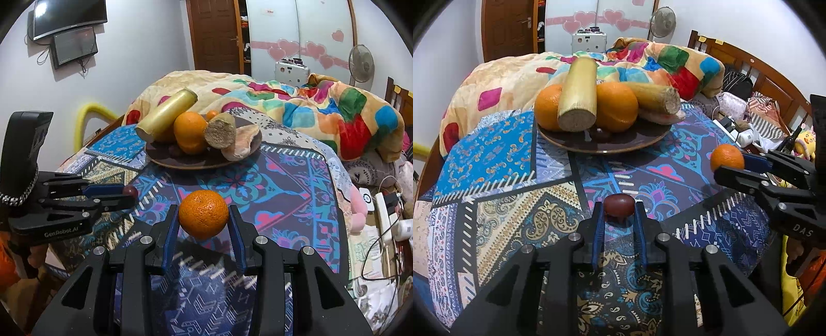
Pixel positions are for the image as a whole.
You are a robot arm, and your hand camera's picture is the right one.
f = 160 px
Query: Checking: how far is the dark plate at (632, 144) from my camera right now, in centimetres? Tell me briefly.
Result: Approximately 17.6 centimetres.
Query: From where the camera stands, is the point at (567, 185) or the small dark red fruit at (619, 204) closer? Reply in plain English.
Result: The small dark red fruit at (619, 204), by the look of it.
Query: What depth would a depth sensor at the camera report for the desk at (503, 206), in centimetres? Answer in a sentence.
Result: The desk at (503, 206) sits about 12.4 centimetres away.
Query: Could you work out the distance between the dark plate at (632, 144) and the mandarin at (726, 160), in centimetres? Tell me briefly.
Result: 10.1 centimetres or so.
